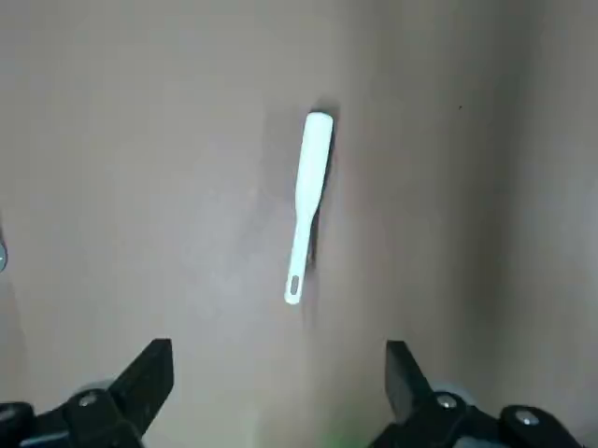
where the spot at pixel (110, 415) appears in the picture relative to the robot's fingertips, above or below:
below
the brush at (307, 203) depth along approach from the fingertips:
39.0 cm
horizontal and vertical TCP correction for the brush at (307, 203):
right 1.2 cm; up 4.0 cm
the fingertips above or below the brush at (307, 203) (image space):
below
